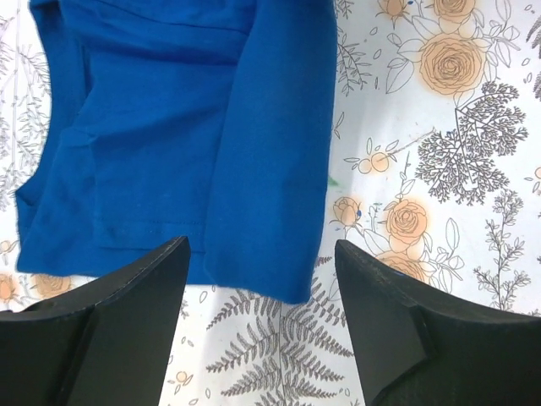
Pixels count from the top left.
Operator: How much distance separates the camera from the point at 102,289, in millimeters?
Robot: 86 mm
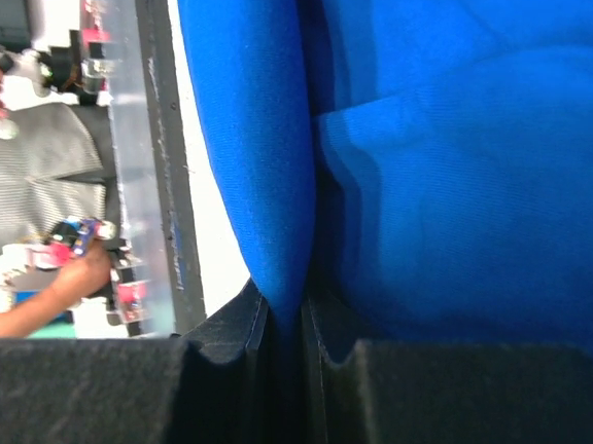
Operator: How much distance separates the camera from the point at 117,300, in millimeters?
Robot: 862 mm
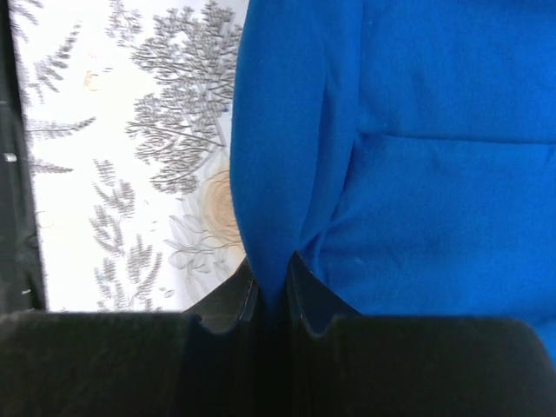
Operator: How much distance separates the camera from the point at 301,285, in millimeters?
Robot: 100 mm
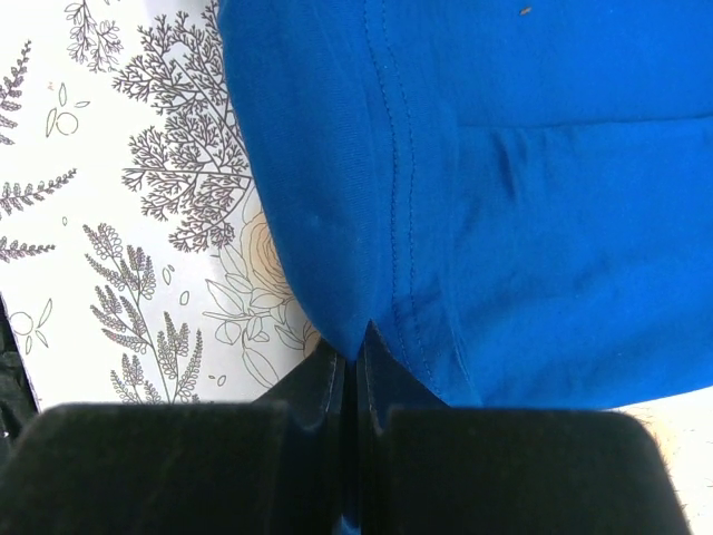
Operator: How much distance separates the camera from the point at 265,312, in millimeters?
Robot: 166 mm
